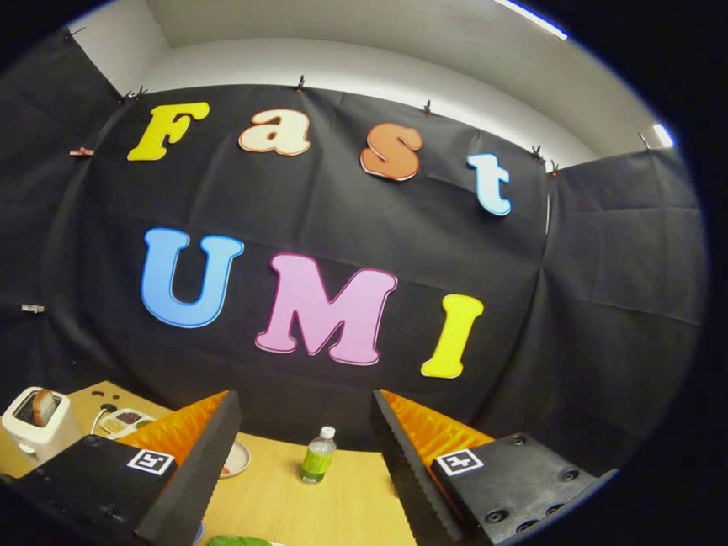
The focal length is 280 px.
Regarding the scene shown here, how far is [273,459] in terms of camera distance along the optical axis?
1.728 feet

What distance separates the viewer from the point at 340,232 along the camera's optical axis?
0.77 m

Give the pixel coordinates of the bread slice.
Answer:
(43, 406)

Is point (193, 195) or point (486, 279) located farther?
point (486, 279)

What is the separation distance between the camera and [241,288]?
0.69 metres

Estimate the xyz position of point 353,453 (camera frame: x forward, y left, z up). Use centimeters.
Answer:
(63.8, 0.3, -59.8)

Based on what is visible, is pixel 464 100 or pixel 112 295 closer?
pixel 112 295

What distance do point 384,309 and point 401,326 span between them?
0.07 meters

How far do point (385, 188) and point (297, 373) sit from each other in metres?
0.68

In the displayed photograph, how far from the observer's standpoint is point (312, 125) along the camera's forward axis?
816 millimetres

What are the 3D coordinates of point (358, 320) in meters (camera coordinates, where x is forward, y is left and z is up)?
(0.741, 0.011, -0.146)

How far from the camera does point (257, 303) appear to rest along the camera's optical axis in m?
0.70

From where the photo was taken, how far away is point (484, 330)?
0.82m

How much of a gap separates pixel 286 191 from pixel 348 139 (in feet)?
1.00

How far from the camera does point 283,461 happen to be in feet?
1.73

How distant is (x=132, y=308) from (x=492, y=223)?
4.001 ft

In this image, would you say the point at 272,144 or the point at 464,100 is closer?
the point at 272,144

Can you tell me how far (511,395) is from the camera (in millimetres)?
788
